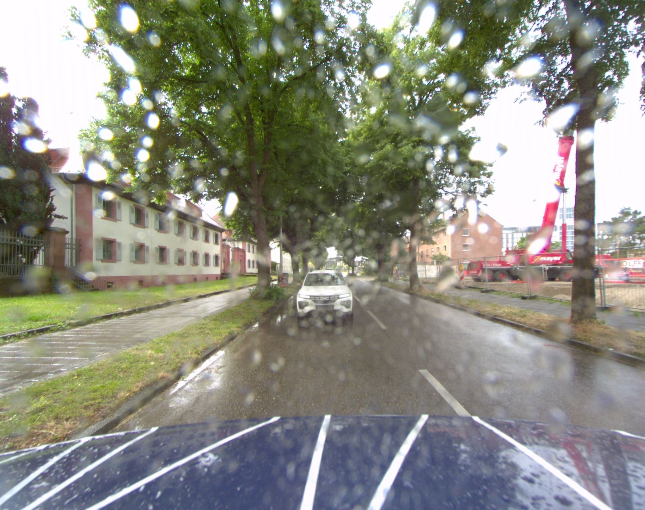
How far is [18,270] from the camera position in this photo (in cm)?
1550

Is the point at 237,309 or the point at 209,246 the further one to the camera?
the point at 209,246

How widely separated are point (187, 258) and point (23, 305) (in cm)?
2105

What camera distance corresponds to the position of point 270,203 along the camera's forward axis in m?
12.3

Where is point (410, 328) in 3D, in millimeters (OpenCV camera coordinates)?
(2435, 2032, 7740)

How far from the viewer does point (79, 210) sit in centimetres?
1841

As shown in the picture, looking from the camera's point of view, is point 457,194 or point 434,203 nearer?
point 457,194

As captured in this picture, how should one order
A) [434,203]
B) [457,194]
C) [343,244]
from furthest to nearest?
[343,244] → [434,203] → [457,194]

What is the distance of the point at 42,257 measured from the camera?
18325 mm

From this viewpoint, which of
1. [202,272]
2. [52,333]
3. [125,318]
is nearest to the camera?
[52,333]

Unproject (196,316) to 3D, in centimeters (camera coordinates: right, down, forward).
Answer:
(-411, 204, 947)

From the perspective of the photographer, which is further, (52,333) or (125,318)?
(125,318)

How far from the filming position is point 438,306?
40.3ft

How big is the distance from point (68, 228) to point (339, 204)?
85.8 ft

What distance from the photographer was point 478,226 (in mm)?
51999

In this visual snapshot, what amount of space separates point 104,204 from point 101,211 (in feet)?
2.93

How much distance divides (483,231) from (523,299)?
4495cm

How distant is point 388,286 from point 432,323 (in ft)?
53.1

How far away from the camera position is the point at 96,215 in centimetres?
1924

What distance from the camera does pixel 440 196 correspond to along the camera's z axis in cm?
1991

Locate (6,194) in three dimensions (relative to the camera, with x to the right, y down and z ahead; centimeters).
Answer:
(-1529, -287, 1454)

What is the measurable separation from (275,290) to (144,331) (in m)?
6.00

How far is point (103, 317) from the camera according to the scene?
834 cm
